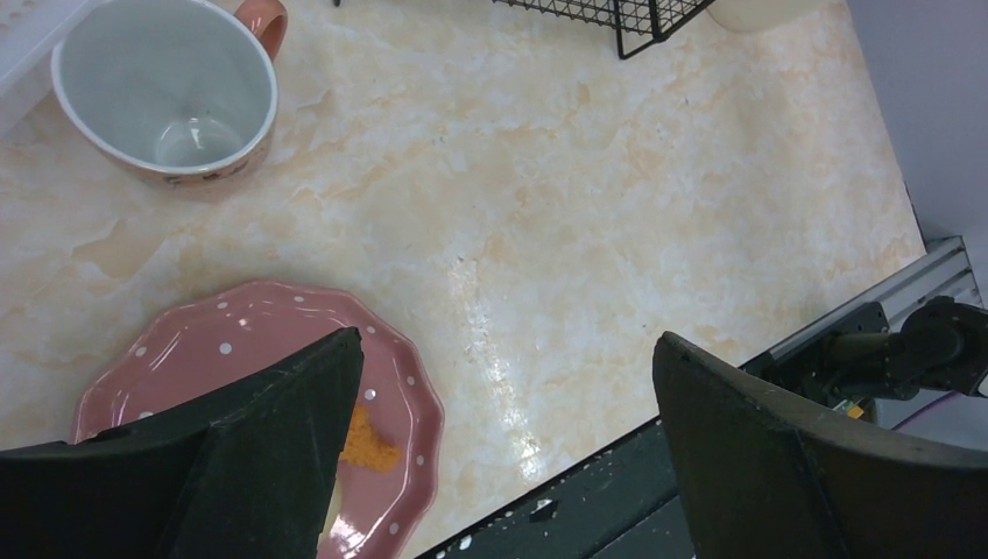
- Suppose the pink plate at [227, 334] doesn't move. Would the white basket at [35, 29] have to travel farther from the camera or closer to the camera to reach it?
= farther
- When the white basket at [35, 29] is moved to the pink plate at [227, 334], is the motion up or down in the image?
= down
- Will the fingertips go beyond the mug at [162, 70] if the gripper is pushed forward 10 inches?
= yes
